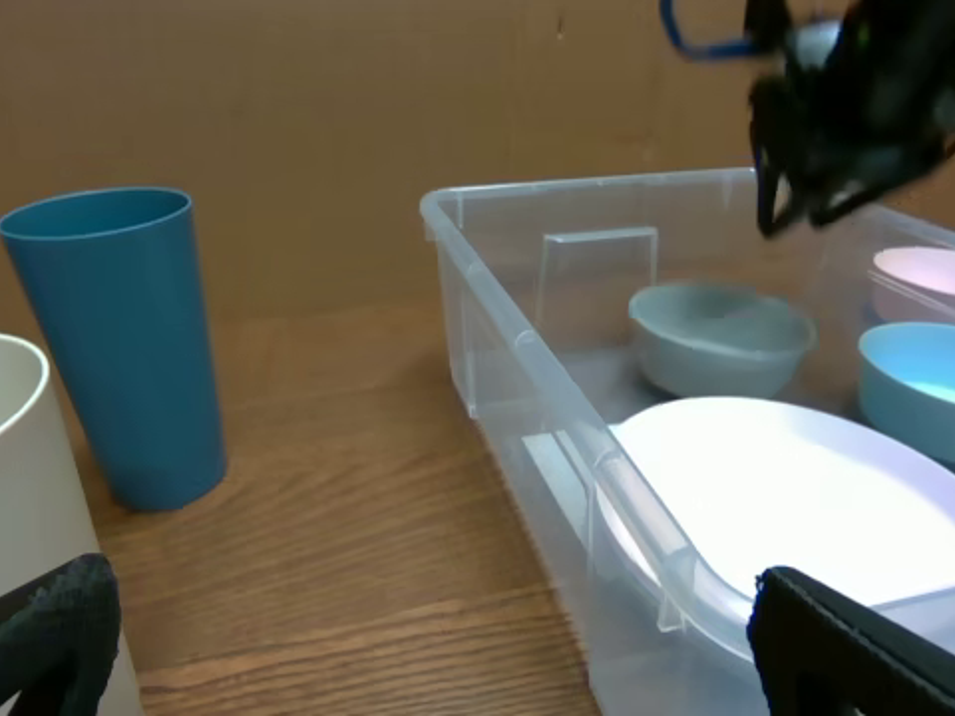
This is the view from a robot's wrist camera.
How far is the blue cup at (100,245) from the end of the gripper fingers? Give it in millimetres. -> 262 millimeters
